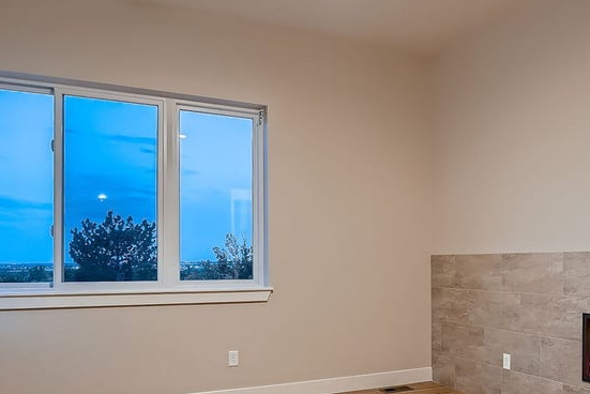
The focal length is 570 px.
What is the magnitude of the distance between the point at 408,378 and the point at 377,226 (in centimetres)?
131

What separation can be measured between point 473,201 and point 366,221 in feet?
2.87

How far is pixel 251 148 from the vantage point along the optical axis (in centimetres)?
453

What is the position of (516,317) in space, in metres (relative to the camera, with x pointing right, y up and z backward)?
(1.55, -0.84, -3.73)

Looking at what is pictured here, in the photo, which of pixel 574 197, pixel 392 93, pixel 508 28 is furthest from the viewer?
pixel 392 93

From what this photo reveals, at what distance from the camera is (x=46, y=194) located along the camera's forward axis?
3971mm

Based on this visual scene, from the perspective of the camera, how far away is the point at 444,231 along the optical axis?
4.64 meters

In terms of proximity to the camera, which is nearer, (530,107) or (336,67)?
(530,107)

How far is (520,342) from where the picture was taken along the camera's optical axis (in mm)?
3679

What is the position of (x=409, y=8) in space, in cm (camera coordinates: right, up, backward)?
(83, 131, -403)

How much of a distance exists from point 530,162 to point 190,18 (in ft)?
8.46

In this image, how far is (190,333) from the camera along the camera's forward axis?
402cm

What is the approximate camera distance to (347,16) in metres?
4.21

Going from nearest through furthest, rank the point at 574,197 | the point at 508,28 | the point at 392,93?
the point at 574,197 < the point at 508,28 < the point at 392,93

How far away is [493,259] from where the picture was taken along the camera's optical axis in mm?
4002

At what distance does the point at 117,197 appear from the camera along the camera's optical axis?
412cm

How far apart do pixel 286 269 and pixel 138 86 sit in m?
1.64

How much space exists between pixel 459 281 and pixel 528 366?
3.12 ft

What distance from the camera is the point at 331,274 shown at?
4454 mm

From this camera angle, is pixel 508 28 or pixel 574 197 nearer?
pixel 574 197

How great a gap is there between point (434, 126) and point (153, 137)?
7.55ft

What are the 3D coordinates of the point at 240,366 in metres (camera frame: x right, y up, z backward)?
(-0.38, -1.25, -4.12)
